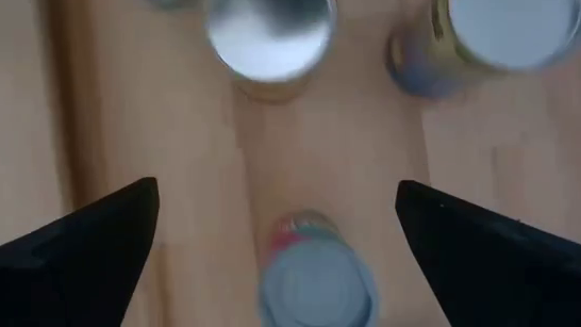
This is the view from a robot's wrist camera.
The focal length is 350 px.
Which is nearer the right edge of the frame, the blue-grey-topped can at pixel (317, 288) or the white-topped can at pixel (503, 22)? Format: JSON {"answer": "the white-topped can"}
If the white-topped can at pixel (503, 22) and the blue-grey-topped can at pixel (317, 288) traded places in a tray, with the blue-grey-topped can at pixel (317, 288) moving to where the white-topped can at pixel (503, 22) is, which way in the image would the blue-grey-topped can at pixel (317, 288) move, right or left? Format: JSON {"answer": "right"}
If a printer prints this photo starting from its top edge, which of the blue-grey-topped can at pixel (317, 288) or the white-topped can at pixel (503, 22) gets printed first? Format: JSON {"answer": "the white-topped can"}
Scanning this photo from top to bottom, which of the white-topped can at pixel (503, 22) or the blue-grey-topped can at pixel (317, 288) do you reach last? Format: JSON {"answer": "the blue-grey-topped can"}
